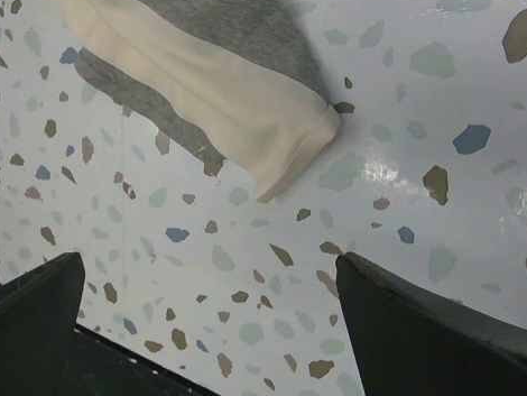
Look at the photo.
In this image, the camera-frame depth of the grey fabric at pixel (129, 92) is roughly 11.2 inches.
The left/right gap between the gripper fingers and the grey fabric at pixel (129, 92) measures 2.1 inches to the left.
